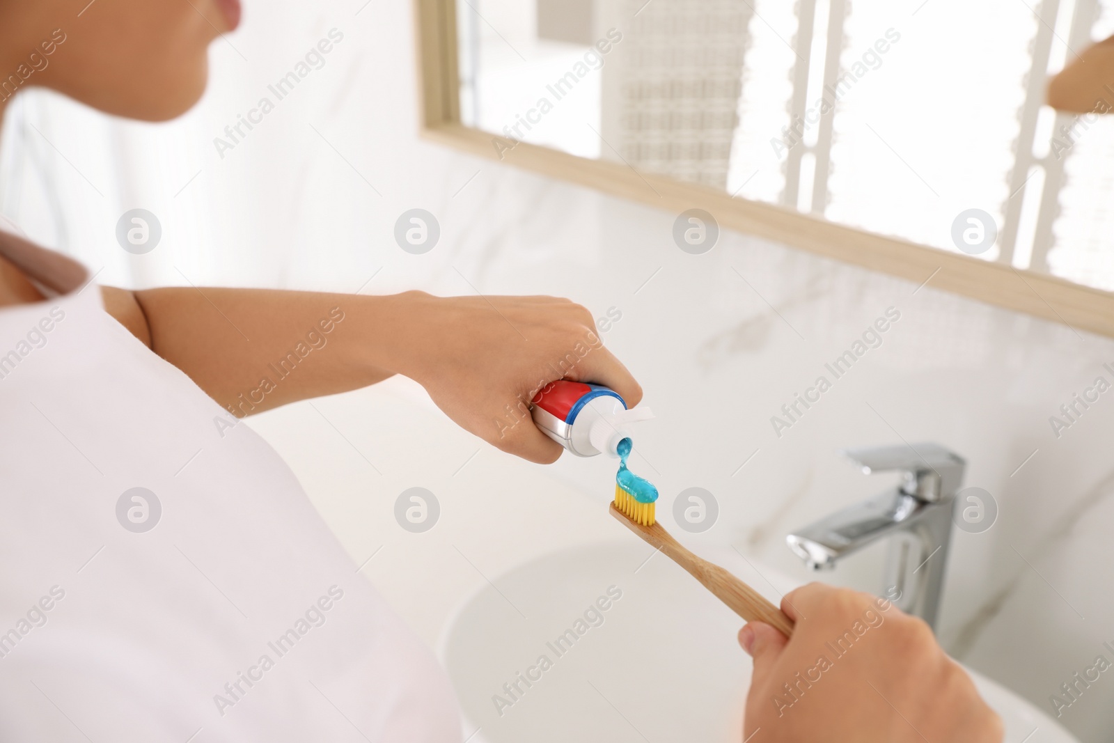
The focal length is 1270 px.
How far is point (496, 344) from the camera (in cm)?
61.9
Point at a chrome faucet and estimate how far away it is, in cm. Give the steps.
Pixel: (895, 521)
Edges: (883, 588), (939, 446)
Size in pixels = √((939 - 883)² + (588 - 446)²) = 153 px
Real size ≈ 9.0 cm
Distance from the camera = focal length · real size / size in pixels = 1270 · 9.0 / 153 = 74.7 cm
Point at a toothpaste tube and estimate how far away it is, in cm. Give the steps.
Pixel: (585, 417)
Edges: (532, 406), (652, 417)
Size in pixels = √((652 - 532)² + (417 - 406)²) = 121 px
Real size ≈ 5.6 cm
Distance from the camera = focal length · real size / size in pixels = 1270 · 5.6 / 121 = 58.8 cm
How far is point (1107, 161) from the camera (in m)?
0.651
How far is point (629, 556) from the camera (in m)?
0.847
